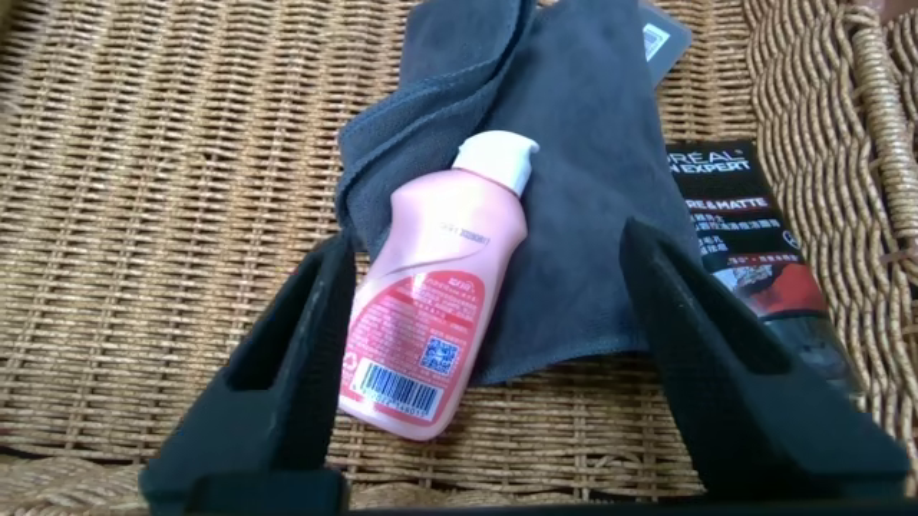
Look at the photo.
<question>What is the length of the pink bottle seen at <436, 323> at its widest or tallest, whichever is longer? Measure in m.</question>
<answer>0.113 m</answer>
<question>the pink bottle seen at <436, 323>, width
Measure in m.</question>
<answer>0.045 m</answer>
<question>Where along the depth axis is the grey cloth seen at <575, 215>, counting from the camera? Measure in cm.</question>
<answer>17.9 cm</answer>
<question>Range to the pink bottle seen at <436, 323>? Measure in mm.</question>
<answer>159 mm</answer>
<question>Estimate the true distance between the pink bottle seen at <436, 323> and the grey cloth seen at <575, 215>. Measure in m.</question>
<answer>0.069 m</answer>
